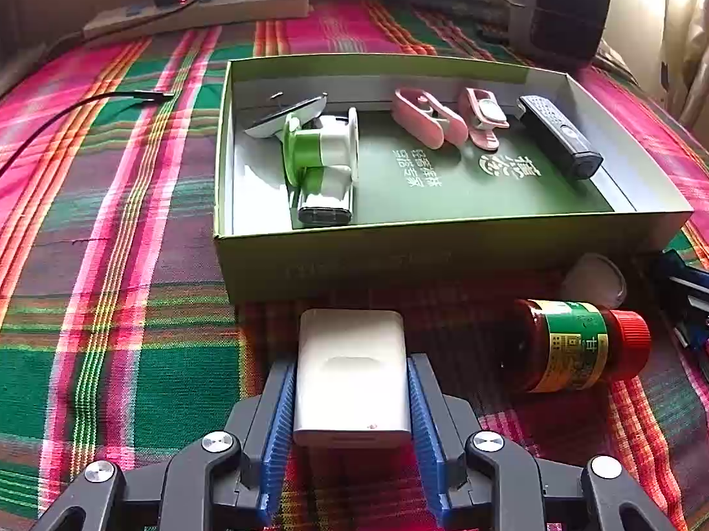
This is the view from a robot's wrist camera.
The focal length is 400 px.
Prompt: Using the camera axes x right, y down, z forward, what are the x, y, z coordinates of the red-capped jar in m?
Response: 0.065, 0.025, 0.109

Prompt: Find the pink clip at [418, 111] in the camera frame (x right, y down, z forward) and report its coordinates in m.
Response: 0.039, -0.084, 0.207

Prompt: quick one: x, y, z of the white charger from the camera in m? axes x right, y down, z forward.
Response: 0.001, 0.033, 0.109

